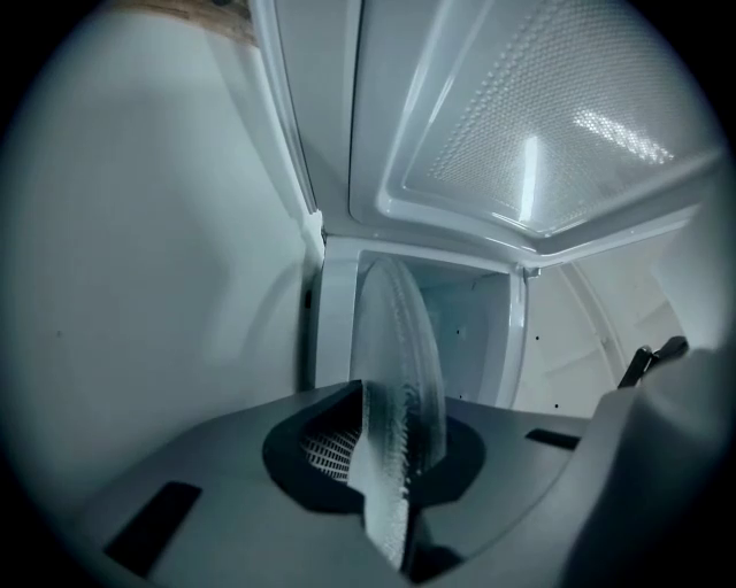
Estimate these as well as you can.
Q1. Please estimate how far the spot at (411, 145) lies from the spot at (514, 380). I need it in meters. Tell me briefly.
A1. That's roughly 0.253 meters.

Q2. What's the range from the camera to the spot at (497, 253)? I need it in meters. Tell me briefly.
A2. 0.137 meters.

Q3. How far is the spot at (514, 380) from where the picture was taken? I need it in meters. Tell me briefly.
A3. It's roughly 0.161 meters from the lens.

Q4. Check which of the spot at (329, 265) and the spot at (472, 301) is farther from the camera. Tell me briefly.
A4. The spot at (472, 301), by depth.

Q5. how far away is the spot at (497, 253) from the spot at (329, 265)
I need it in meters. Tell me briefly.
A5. Around 0.151 meters, point to point.

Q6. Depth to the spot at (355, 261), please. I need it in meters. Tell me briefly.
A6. I'd say 0.144 meters.

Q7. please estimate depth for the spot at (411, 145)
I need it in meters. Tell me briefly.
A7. I'd estimate 0.061 meters.

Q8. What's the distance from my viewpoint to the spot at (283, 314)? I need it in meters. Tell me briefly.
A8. That's 0.114 meters.

